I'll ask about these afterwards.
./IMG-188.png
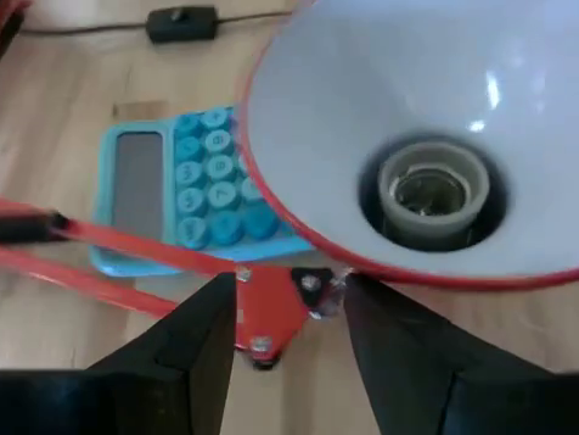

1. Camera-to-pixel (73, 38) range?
Estimated at 354 mm.
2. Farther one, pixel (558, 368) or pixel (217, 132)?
Pixel (217, 132), it's more distant.
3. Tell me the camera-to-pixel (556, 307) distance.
The camera is 210 mm from pixel (556, 307).
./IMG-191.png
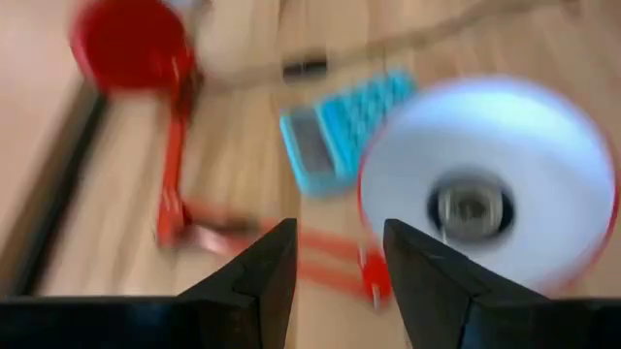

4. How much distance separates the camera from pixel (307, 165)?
333 mm.
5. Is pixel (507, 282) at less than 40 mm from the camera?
no
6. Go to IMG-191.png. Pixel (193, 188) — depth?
About 389 mm from the camera.
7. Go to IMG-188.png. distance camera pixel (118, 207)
241 mm, roughly.
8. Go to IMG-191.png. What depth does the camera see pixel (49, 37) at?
I'd estimate 690 mm.
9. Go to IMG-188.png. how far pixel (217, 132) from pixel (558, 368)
Approximately 224 mm.
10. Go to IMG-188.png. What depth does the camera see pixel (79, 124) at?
Somewhere near 303 mm.
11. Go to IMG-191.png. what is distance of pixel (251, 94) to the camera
Pixel (251, 94) sits about 438 mm away.
